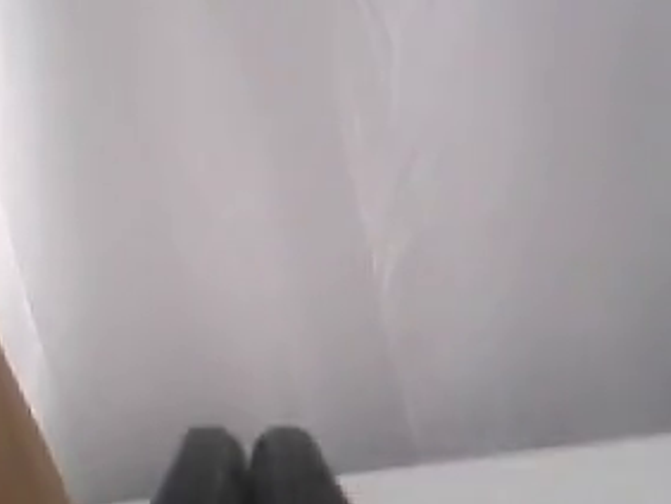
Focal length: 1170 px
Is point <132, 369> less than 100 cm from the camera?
Yes

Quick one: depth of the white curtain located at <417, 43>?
76.5 cm

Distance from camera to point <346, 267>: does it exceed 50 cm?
Yes

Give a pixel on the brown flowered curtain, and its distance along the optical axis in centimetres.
Can't see any brown flowered curtain

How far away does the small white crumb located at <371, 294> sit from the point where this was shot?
Not in view

